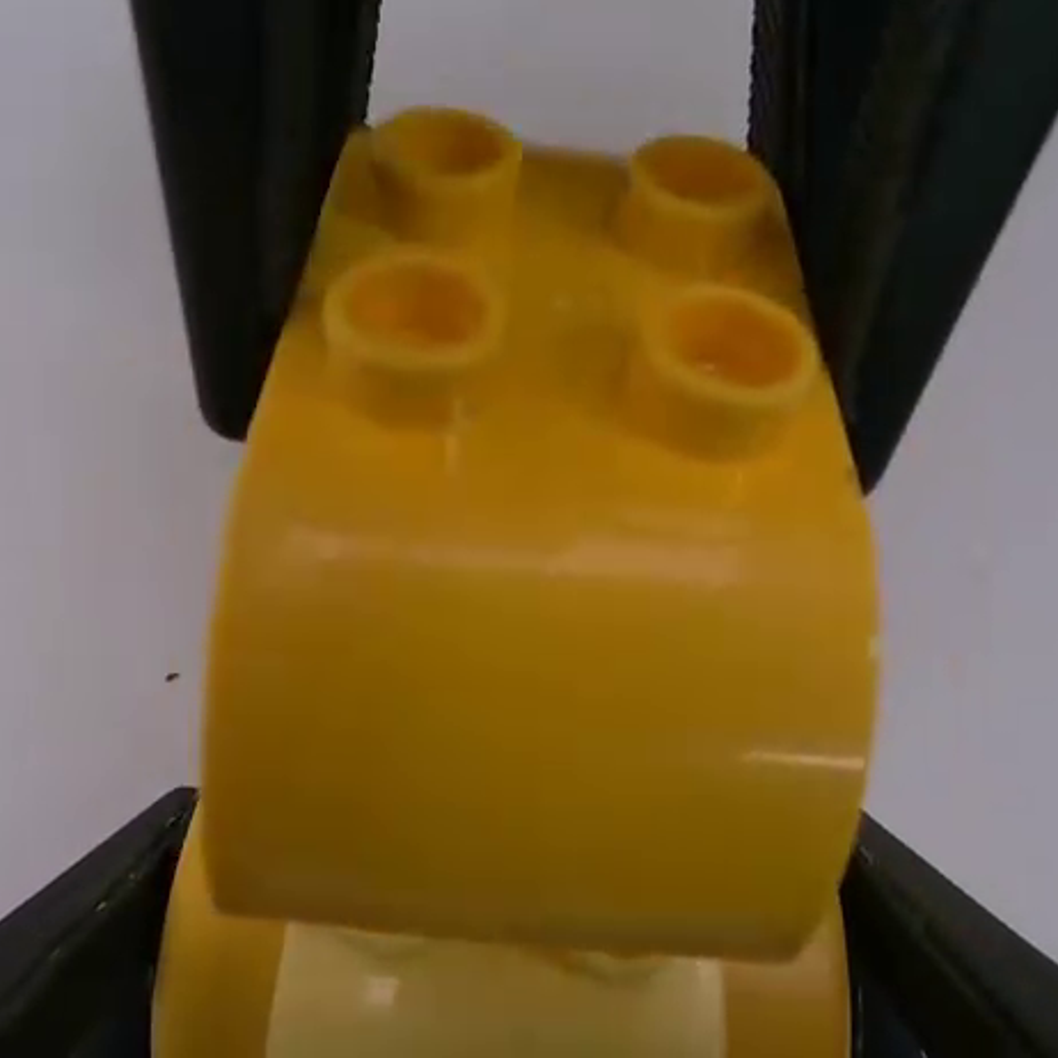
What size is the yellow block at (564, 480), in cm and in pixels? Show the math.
Actual size ≈ 4.9 cm
Edge pixels: (512, 940), (601, 158)
Apparent size = √((601 − 512)² + (940 − 158)²) = 787 px
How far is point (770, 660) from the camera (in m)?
0.04
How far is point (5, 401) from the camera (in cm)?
13.9
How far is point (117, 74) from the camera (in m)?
0.18
